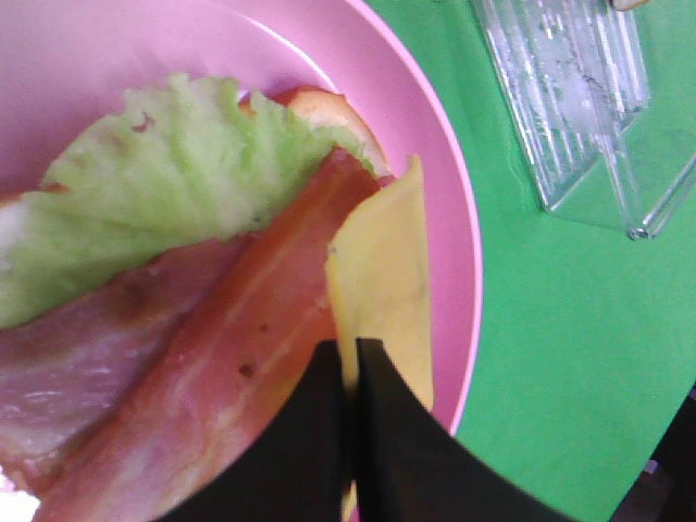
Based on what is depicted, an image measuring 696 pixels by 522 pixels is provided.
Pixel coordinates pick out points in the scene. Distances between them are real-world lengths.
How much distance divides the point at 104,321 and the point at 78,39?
7.2cm

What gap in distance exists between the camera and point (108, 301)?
12.1cm

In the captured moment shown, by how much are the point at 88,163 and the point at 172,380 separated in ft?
0.174

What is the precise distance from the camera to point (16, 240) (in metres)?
0.113

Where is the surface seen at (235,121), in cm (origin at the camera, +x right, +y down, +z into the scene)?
(-2.9, -3.0, 14.1)

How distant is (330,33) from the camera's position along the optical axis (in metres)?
0.159

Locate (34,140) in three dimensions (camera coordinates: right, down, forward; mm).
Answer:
(-77, -24, 134)

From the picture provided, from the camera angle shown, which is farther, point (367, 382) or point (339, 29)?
point (339, 29)

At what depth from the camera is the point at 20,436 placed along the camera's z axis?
112 mm

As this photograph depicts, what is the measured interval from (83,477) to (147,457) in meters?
0.014

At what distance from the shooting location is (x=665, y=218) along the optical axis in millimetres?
237

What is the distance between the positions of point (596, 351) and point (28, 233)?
0.994ft

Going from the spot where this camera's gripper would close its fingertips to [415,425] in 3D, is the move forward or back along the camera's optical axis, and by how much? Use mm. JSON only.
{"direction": "back", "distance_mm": 39}

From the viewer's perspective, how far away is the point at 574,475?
12.49 inches

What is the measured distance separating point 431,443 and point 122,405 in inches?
3.06

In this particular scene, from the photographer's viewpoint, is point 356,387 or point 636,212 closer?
point 356,387

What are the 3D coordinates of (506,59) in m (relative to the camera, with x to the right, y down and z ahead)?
(0.069, -0.076, 0.232)

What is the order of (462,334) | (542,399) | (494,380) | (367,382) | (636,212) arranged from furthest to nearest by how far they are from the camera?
1. (542,399)
2. (494,380)
3. (636,212)
4. (462,334)
5. (367,382)

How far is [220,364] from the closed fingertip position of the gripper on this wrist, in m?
0.035

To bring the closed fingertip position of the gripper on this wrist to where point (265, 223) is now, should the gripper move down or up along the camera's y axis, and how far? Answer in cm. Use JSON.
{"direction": "up", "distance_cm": 3.5}

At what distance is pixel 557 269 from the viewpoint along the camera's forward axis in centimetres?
28.3

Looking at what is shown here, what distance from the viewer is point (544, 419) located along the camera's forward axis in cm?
29.2

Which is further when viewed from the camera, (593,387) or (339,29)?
(593,387)

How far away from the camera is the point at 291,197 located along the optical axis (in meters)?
0.153

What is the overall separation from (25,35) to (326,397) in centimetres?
11.1

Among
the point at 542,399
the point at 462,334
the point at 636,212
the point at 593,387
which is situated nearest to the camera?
the point at 462,334

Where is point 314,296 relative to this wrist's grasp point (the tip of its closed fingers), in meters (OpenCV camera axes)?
(-0.009, -0.015, 0.031)
